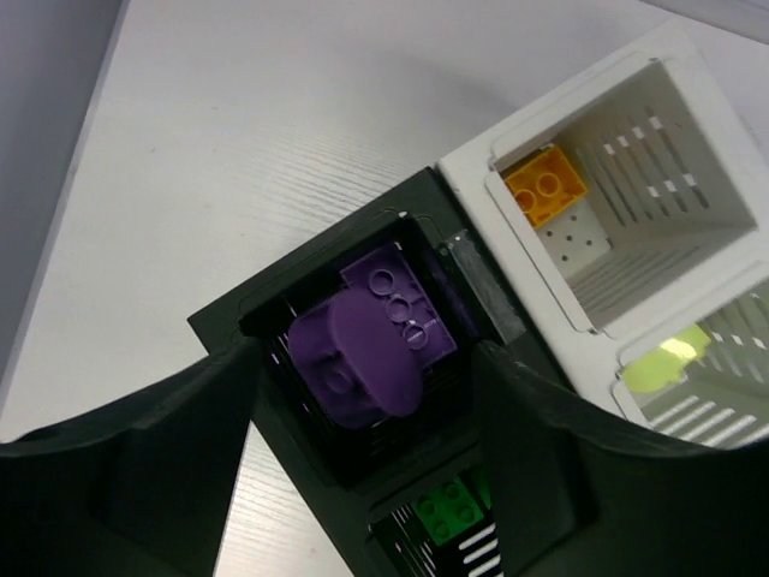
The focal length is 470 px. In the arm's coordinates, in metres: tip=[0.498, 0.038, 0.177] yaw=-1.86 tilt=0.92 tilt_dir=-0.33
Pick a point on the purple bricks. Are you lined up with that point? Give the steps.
Purple bricks: pixel (373, 343)
Where the gripper would land, going straight down: (360, 340)
Gap right in the picture ≈ 0.005 m
Gap up in the picture ≈ -0.002 m
Picture right, in the arm's axes = (cos(yaw), sin(yaw)) = (cos(-1.86), sin(-1.86)) = (-0.285, -0.958)
Picture up, in the arm's axes = (-sin(yaw), cos(yaw)) = (0.958, -0.285)
Move = gap right * picture right + gap up * picture up = 0.005 * (-0.285, -0.958) + (-0.002) * (0.958, -0.285) = (-0.003, -0.004) m
Goal = tip + move = (0.498, 0.038) + (-0.003, -0.004) = (0.495, 0.034) m
Distance to move = sqrt((-0.003)^2 + (-0.004)^2) = 0.005 m
Lined up (within 0.02 m)? 0.005 < 0.02, so yes
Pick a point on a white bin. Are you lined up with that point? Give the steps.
White bin: pixel (673, 108)
Where the gripper would land, going straight down: (360, 340)
Gap right in the picture ≈ 0.118 m
Gap up in the picture ≈ 0.090 m
Picture right, in the arm's axes = (cos(yaw), sin(yaw)) = (cos(-1.86), sin(-1.86)) = (-0.285, -0.958)
Picture up, in the arm's axes = (-sin(yaw), cos(yaw)) = (0.958, -0.285)
Move = gap right * picture right + gap up * picture up = 0.118 * (-0.285, -0.958) + 0.090 * (0.958, -0.285) = (0.053, -0.139) m
Goal = tip + move = (0.498, 0.038) + (0.053, -0.139) = (0.551, -0.101) m
Distance to move = sqrt(0.053^2 + (-0.139)^2) = 0.149 m
Lined up (within 0.02 m)? 0.149 >= 0.02, so no
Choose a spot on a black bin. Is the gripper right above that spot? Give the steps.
Black bin: pixel (222, 331)
Where the gripper would land, going straight down: (360, 340)
Gap right in the picture ≈ -0.051 m
Gap up in the picture ≈ 0.004 m
Picture right, in the arm's axes = (cos(yaw), sin(yaw)) = (cos(-1.86), sin(-1.86)) = (-0.285, -0.958)
Picture up, in the arm's axes = (-sin(yaw), cos(yaw)) = (0.958, -0.285)
Move = gap right * picture right + gap up * picture up = -0.051 * (-0.285, -0.958) + 0.004 * (0.958, -0.285) = (0.018, 0.048) m
Goal = tip + move = (0.498, 0.038) + (0.018, 0.048) = (0.516, 0.086) m
Distance to move = sqrt(0.018^2 + 0.048^2) = 0.051 m
Lined up (within 0.02 m)? 0.051 >= 0.02, so no
